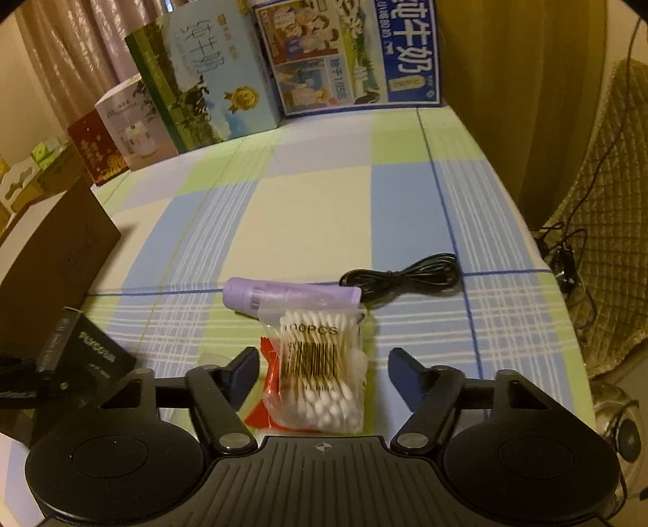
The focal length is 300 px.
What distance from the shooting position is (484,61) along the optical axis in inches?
16.41

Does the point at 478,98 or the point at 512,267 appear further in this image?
the point at 478,98

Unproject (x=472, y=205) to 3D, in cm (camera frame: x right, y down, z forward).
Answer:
(15.1, -7.6, 27.8)

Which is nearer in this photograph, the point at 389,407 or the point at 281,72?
the point at 389,407

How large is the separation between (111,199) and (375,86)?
0.53 metres

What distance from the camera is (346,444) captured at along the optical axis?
0.186ft

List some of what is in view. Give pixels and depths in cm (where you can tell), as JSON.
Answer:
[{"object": "coiled black cable", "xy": [405, 276]}, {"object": "red packet", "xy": [269, 377], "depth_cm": 17.7}, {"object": "milk cartons", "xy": [344, 57], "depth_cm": 38.3}, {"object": "purple tube", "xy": [292, 298], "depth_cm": 22.5}]

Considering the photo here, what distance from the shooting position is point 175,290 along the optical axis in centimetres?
28.6

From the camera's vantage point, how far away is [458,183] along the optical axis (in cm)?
30.0

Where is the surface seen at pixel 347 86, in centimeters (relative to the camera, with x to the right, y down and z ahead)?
(3.7, -31.7, 42.5)

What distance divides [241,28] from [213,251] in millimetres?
339

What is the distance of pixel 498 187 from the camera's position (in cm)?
28.6

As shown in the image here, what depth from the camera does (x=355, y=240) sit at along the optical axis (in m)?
0.28

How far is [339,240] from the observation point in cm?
28.2

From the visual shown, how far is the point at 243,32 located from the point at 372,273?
40.3cm

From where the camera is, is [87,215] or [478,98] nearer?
[87,215]

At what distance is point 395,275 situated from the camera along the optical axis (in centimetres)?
22.8

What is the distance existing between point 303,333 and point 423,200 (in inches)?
7.89
